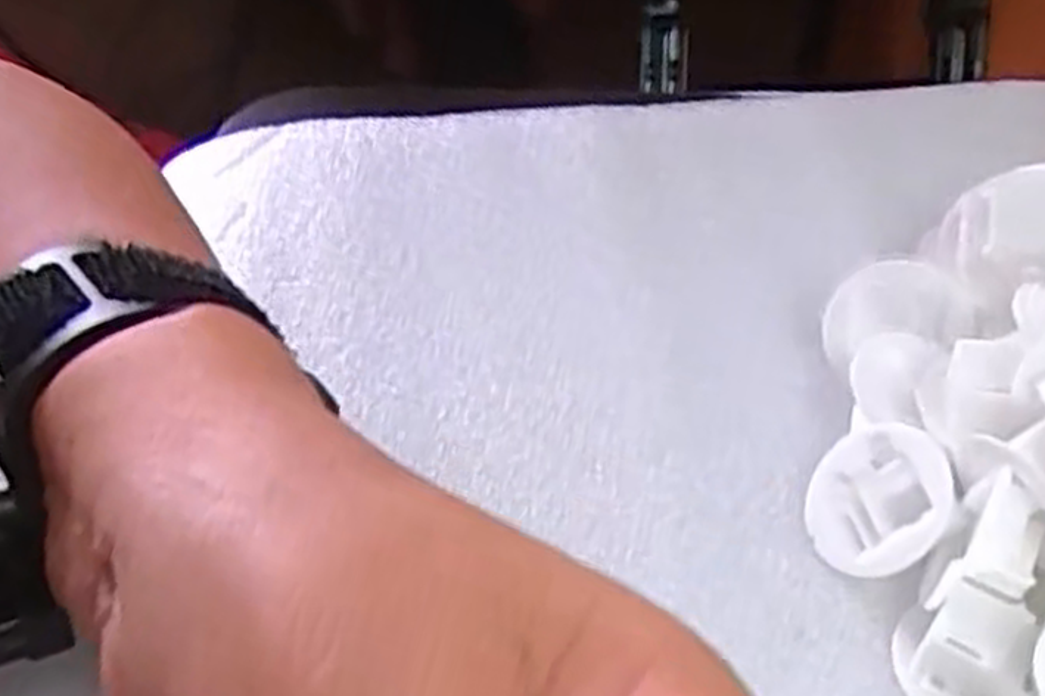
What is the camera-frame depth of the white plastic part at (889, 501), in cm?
25.4
